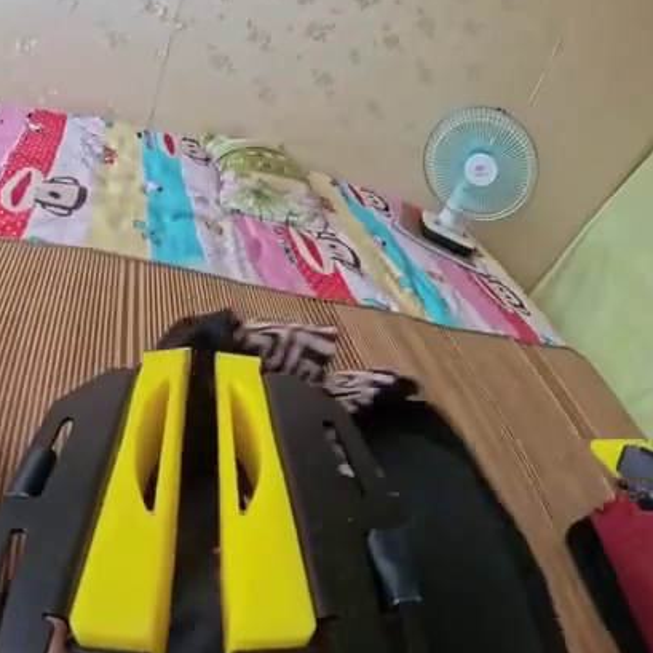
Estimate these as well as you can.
[INFO] estimated depth of the spot at column 7, row 201 (centimetres): 84.3
[INFO] the spot at column 326, row 138 depth (from camera) (centimetres): 188.6
[INFO] the spot at column 71, row 261 range from camera (centimetres): 78.9
[INFO] depth reading for the spot at column 123, row 45 (centimetres): 136.4
[INFO] dist the spot at column 146, row 280 to the spot at column 123, row 45 (centimetres): 113.5
[INFO] the spot at column 104, row 323/the spot at column 422, row 348 closer to camera: spot at column 104, row 323
[INFO] the spot at column 146, row 280 observed depth (centimetres): 85.7
